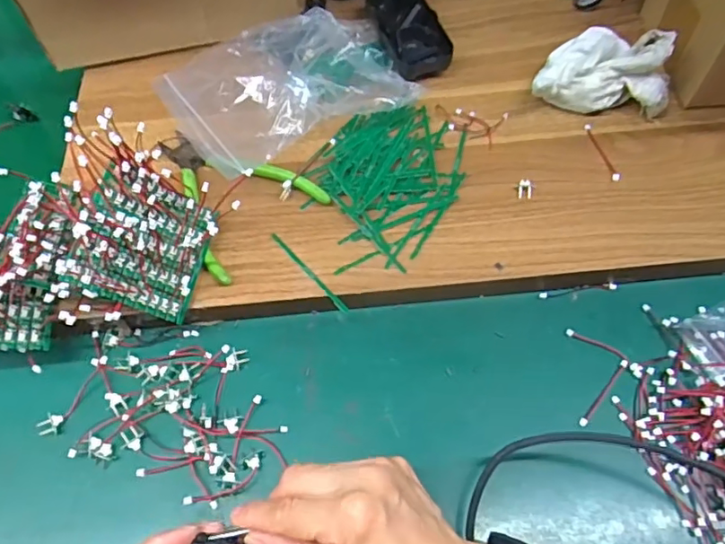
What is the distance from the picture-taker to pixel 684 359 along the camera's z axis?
0.392 m

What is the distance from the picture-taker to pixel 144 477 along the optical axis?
36.7 cm

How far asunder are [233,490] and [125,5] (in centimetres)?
41.0

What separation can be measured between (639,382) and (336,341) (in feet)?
0.696

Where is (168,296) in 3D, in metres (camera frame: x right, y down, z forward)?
(-0.132, 0.017, 0.382)

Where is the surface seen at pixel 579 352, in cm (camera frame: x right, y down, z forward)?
(15.4, 5.7, 40.0)

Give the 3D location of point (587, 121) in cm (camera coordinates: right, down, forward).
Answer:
(18.6, -12.5, 46.6)

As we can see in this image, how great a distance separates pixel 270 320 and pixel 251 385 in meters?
0.051

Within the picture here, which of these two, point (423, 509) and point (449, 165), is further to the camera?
point (449, 165)

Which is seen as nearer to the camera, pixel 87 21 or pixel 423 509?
pixel 423 509

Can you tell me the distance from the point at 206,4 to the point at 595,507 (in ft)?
1.635

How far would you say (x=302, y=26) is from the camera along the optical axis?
0.474 metres

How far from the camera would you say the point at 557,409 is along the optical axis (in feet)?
1.264

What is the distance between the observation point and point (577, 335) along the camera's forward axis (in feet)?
1.327

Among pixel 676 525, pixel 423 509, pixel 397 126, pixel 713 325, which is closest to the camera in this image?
pixel 423 509

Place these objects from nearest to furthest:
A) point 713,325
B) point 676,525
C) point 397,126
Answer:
point 676,525
point 713,325
point 397,126

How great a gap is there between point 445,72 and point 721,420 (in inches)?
13.52

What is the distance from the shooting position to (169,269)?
0.386 m

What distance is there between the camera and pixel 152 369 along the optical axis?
0.400m

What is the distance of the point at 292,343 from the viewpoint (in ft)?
1.345

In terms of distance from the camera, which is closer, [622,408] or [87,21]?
[622,408]

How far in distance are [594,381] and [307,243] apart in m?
0.226

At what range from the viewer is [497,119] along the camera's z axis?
18.47 inches
